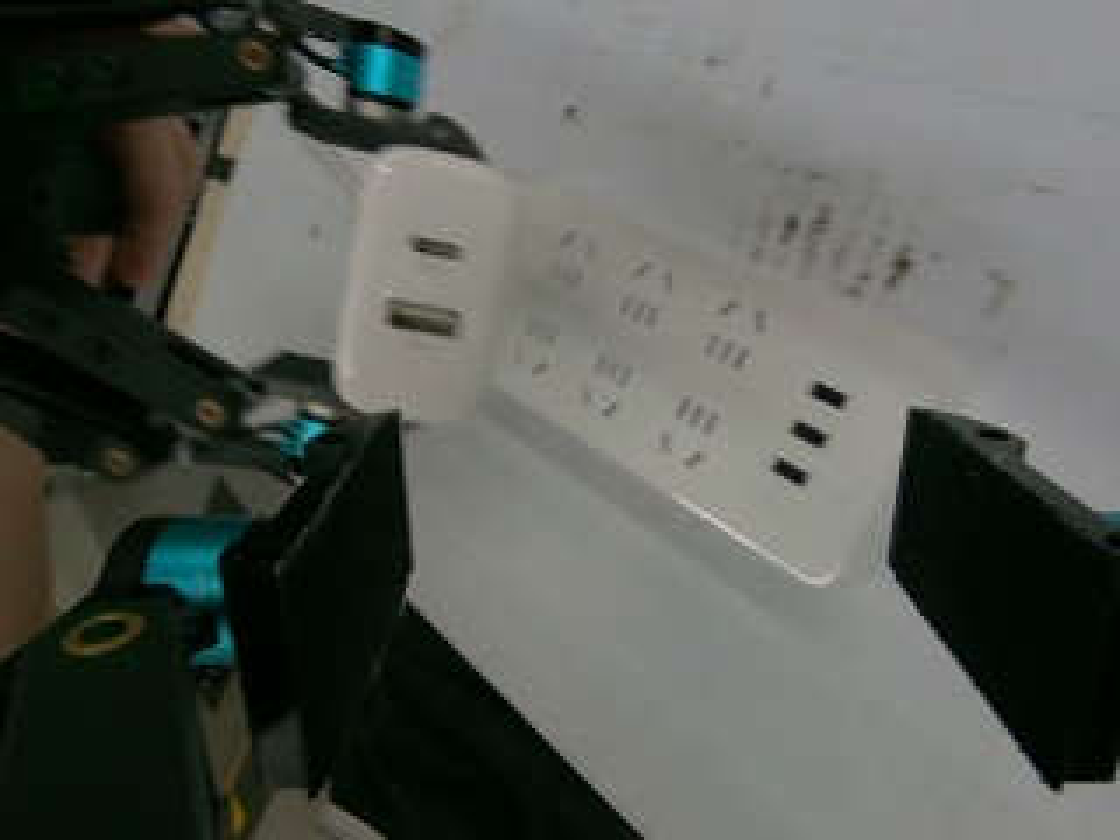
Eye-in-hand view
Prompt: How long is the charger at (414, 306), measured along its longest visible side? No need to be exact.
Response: 5cm

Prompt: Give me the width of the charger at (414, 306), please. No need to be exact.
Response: 3cm

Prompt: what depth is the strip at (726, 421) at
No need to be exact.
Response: 27cm

